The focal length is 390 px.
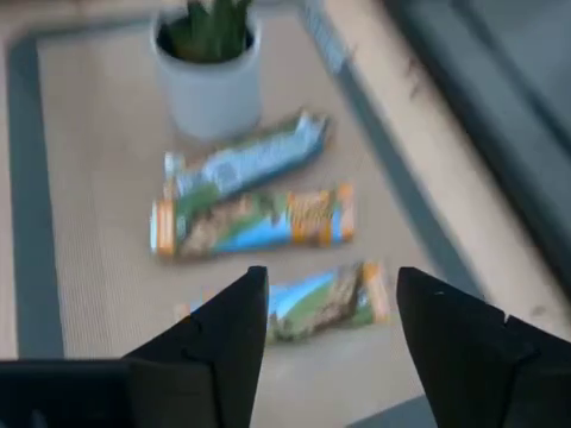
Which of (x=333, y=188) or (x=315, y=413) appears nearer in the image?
(x=315, y=413)

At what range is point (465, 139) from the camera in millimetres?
330

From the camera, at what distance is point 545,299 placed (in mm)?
268

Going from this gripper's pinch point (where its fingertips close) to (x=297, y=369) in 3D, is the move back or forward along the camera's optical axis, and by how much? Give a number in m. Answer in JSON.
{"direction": "forward", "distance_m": 0.128}

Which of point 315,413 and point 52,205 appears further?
point 52,205

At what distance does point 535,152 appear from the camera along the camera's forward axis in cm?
36.3

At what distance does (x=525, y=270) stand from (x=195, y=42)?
0.929 feet

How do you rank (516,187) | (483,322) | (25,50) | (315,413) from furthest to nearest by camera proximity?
(25,50)
(516,187)
(315,413)
(483,322)

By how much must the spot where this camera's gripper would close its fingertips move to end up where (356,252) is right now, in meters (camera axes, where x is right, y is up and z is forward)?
(0.037, -0.008, 0.167)

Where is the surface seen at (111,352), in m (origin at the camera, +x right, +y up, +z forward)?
(-0.105, -0.084, 0.234)

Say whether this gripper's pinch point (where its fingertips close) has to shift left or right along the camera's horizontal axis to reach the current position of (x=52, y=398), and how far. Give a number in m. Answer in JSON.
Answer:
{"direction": "left", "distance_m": 0.035}

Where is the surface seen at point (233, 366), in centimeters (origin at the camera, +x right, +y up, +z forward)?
(-0.9, -2.7, 6.8)

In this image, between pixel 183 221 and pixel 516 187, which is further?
pixel 516 187

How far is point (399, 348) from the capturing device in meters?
0.246

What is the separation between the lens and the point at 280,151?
0.290 meters

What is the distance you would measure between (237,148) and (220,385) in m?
0.245

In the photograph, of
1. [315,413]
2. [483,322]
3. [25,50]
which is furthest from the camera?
[25,50]

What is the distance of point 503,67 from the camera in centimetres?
43.2

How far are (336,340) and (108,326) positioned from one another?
143 millimetres

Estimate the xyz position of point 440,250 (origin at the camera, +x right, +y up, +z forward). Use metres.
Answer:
(0.115, -0.027, 0.280)

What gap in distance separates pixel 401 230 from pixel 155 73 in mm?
247

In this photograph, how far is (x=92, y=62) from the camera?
0.341m

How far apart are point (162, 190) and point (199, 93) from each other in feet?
0.251

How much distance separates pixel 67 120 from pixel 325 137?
20.5 cm

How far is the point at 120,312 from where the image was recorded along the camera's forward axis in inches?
9.67

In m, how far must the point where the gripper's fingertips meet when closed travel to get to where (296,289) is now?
0.140

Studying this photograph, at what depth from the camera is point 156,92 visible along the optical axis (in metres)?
0.330
